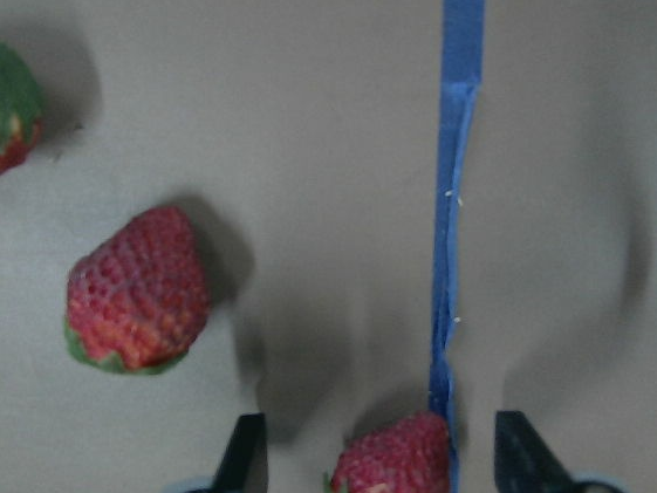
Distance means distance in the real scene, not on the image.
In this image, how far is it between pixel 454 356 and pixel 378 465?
0.119 ft

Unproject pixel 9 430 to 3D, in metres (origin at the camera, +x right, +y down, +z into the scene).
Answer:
(-0.089, 0.051, 0.152)

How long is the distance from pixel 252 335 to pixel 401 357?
41 millimetres

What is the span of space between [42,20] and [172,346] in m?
0.080

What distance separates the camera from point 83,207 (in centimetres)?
13.6

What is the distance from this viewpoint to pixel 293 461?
159 millimetres

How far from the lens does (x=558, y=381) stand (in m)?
0.153

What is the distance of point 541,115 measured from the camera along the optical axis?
133mm

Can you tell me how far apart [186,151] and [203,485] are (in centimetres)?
9.7

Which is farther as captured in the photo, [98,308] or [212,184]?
[212,184]

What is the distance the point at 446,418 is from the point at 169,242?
9.2 cm

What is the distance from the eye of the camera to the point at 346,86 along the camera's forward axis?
0.426 feet

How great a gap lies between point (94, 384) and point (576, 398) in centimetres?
13.5

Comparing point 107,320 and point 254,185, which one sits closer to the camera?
point 107,320

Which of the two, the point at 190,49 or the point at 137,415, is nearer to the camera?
the point at 190,49

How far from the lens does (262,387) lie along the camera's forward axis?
0.152 meters

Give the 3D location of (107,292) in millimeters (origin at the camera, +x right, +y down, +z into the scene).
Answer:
(-47, 10, 116)

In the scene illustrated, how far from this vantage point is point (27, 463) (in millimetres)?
155

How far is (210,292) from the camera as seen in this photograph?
0.144 metres

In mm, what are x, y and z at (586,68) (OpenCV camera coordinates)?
(62, -43, 130)

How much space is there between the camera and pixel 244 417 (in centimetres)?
15.1
